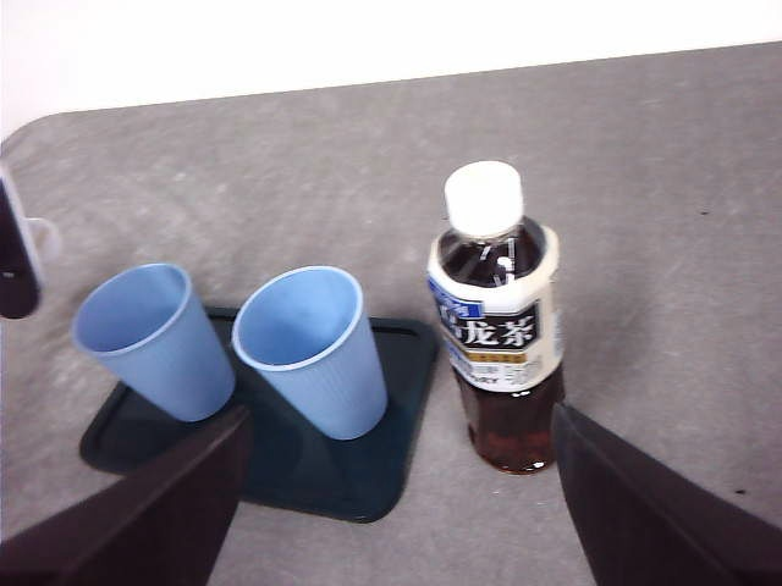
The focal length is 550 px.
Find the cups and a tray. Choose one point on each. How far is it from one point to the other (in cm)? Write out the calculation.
Cups: at (160, 343), depth ≈ 35.5 cm
Tray: at (368, 482), depth ≈ 36.3 cm
Difference in the image plane ≈ 16.2 cm
Depth difference = 36.3 - 35.5 = 0.8 cm
Straight-line distance = √(difference in the image plane² + depth difference²) = √(16.2² + 0.8²) = 16.2 cm
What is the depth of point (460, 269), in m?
0.238
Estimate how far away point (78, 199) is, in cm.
69.8
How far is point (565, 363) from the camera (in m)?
0.397
